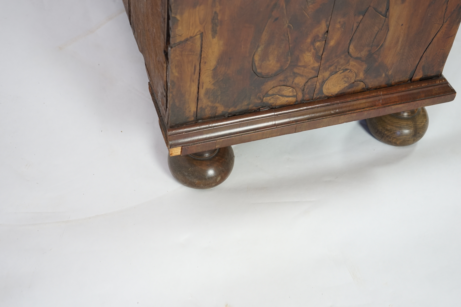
<question>The surface at (x=321, y=105): more than 0.7 m from the lens or not? (Y/N)</question>
<answer>Y.</answer>
<question>Camera distance of the bun foot near (x=203, y=167), in meters? Round it.</question>
<answer>Approximately 1.4 m.</answer>
<question>Report the depth value at the surface at (x=146, y=232). Measure in meters. Round it.</question>
<answer>Approximately 1.3 m.</answer>
<question>How far is the surface at (x=146, y=232) from the surface at (x=247, y=156), in meters? Round it.</question>
<answer>Approximately 0.3 m.</answer>
<question>The bun foot near (x=203, y=167) and the surface at (x=108, y=246): distance, in meters? Round it.</question>
<answer>Approximately 0.2 m.</answer>
